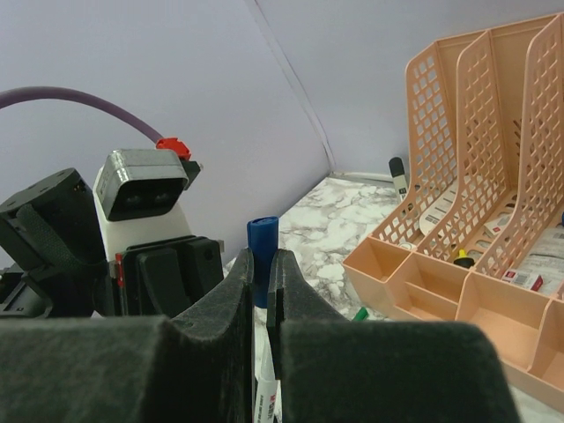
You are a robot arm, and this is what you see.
What's the depth to point column 154, row 135 (mm)? Answer: 240 millimeters
Please tell me the depth of point column 147, row 256 as seen from the camera. (in mm) Answer: 198 millimeters
I'd like the distance from the camera to point column 33, row 181. (in mm) Answer: 605 millimeters
What is the distance between the camera and point column 311, row 276 (mm)? Answer: 647 millimeters
Which would the camera see as farther away: point column 460, row 115 or point column 489, row 406? Answer: point column 460, row 115
Could you work out the distance between point column 147, row 256 and point column 460, row 115 (mm)? Answer: 435 millimeters
What's the camera's distance to point column 292, row 128 (mm)? Answer: 878 millimeters
